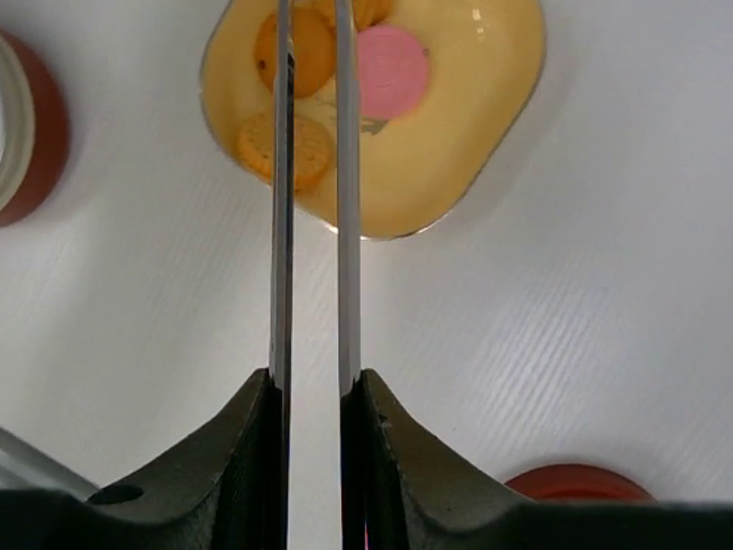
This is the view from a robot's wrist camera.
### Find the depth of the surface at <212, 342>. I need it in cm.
32.7

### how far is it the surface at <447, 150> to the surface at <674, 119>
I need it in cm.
11.2

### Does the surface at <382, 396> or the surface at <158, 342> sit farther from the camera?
surface at <158, 342>

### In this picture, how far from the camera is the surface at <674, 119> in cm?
29.6

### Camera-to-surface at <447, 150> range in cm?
29.8

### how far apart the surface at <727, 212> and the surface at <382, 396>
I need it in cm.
25.9

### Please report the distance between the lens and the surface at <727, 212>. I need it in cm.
29.9

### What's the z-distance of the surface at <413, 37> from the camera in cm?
28.9

